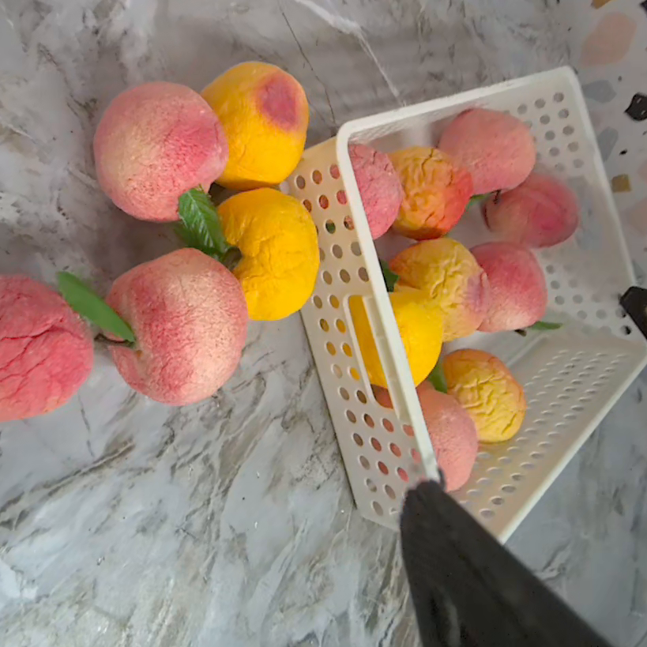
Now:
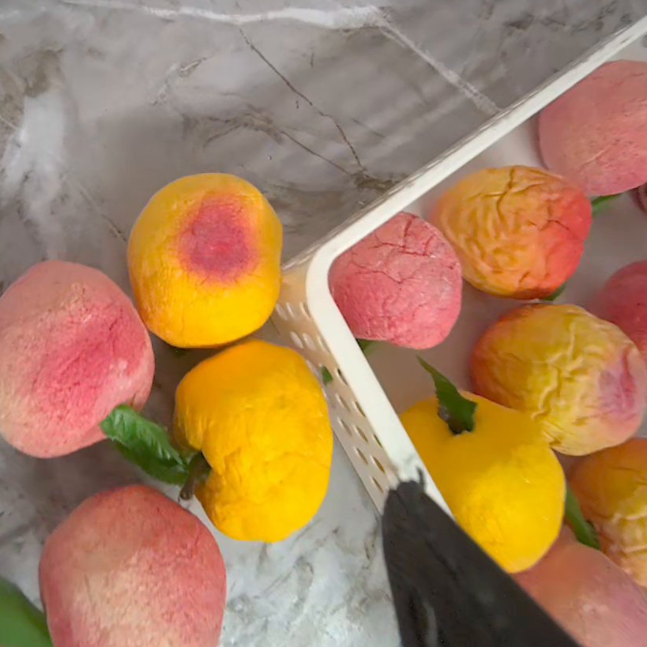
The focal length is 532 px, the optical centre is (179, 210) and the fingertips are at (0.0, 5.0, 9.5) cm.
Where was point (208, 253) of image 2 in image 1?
[274, 106]
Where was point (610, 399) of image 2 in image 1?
[471, 295]
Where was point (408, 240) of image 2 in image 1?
[376, 159]
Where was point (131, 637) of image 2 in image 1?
[208, 316]
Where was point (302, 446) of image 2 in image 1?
[308, 251]
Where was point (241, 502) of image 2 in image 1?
[265, 275]
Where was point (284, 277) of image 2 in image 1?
[303, 151]
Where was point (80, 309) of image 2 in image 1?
[199, 104]
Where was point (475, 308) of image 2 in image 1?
[390, 239]
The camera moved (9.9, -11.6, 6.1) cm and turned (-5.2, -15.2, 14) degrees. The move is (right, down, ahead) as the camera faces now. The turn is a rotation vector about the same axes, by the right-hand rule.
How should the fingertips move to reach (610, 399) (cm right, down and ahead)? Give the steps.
In image 1: (471, 295)
Lens distortion: small
With the camera's turn undone = (471, 295) rotated by (5.2, 15.2, -14) degrees = (698, 151)
Shift in y = 151 - 399 = -248 px
Pixels from centre = 151 - 210 = -59 px
Depth = (focal length * move down - pixels from centre * move ahead) / shift = (532 * (-11.6) - (-59) * 6.1) / (-248) = (-6171.2 - (-359.9)) / (-248) = -5811.3 / (-248) = 23.4 cm
Right of the camera ~ 19.0 cm
Down from the camera ~ 7.7 cm
Offset = (right, down, depth) - fingertips = (19.0, 7.7, 23.4) - (0.0, 5.0, 9.5) = (19.0, 2.7, 13.9) cm
Between the fingers? no
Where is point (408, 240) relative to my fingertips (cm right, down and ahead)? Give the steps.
In image 1: (376, 159)
Lens distortion: small
With the camera's turn undone = (376, 159) rotated by (5.2, 15.2, -14) degrees = (534, 25)
Shift in y = 25 - 240 = -215 px
Pixels from centre = 25 - 210 = -185 px
Depth = (focal length * move down - pixels from centre * move ahead) / shift = (532 * (-11.6) - (-185) * 6.1) / (-215) = (-6171.2 - (-1128.5)) / (-215) = -5042.7 / (-215) = 23.5 cm
Right of the camera = (x - centre x) * depth / focal length = (408 - 179) * 23.5 / 532 = 10.1 cm
Down from the camera = (y - centre y) * depth / focal length = (240 - 210) * 23.5 / 532 = 1.3 cm
Offset = (right, down, depth) - fingertips = (10.1, 1.3, 23.5) - (0.0, 5.0, 9.5) = (10.1, -3.7, 14.0) cm
Between the fingers? no
